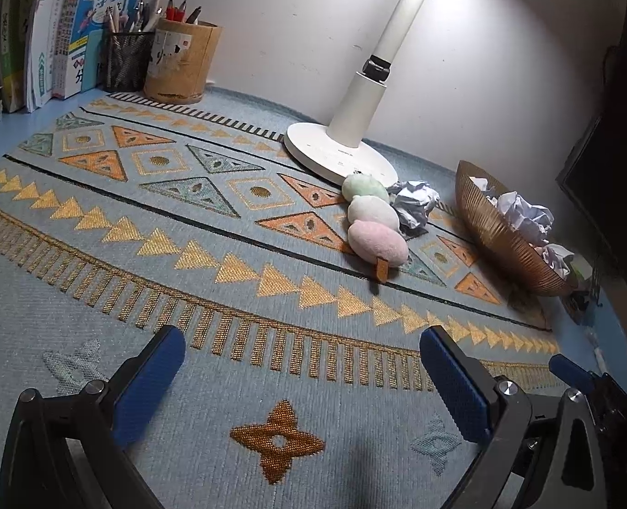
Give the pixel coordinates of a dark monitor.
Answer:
[623, 168]

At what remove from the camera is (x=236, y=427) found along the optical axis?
0.351 feet

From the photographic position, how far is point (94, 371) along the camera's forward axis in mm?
92

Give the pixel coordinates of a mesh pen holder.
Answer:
(128, 58)

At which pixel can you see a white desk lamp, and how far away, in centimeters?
(340, 155), 32.5 centimeters

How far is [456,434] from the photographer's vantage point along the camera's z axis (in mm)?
141

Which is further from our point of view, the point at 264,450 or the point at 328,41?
the point at 328,41

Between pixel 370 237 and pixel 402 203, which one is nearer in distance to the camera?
pixel 370 237

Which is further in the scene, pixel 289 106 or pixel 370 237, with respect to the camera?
pixel 289 106

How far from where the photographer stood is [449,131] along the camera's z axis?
40.3 cm

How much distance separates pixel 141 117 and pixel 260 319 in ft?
0.926

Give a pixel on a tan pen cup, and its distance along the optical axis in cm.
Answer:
[180, 62], 26.9 cm

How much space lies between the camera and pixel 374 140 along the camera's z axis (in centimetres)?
42.7

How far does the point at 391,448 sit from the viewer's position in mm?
124

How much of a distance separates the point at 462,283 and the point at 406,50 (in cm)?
33.9

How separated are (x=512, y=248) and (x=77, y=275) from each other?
383mm

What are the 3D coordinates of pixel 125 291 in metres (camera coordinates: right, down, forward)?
(-0.102, 0.021, 0.128)

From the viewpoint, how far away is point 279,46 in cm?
33.0

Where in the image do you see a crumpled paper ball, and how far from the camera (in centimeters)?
(413, 203), 27.6 centimeters

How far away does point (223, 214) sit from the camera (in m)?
0.201

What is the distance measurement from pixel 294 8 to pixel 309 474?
493mm

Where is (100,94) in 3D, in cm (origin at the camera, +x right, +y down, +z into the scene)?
(-29.9, -22.4, 26.3)

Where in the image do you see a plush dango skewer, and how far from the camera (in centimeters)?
(373, 216), 23.3 centimeters
